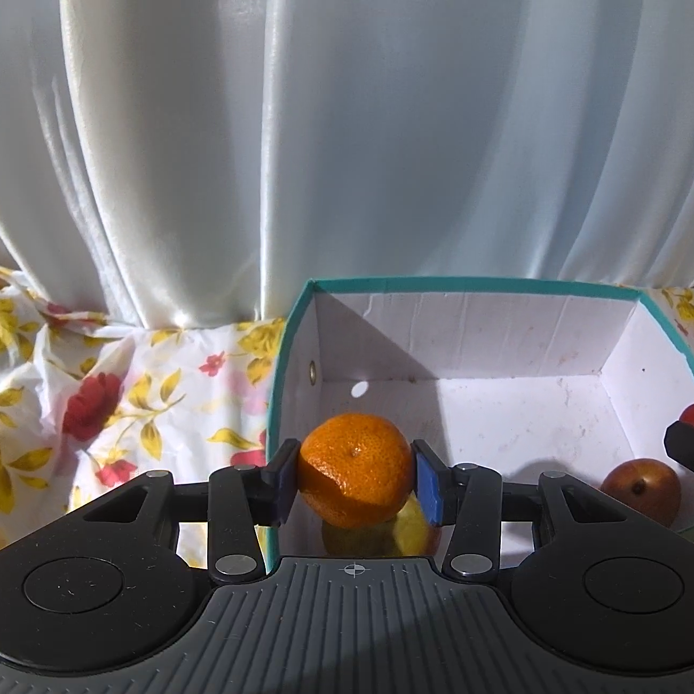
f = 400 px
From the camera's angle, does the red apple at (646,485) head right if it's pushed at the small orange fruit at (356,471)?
no
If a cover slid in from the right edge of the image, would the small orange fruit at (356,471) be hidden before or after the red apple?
after
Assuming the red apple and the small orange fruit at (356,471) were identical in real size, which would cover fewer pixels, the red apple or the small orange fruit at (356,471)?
the red apple
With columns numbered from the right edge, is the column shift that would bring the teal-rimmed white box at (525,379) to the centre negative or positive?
positive
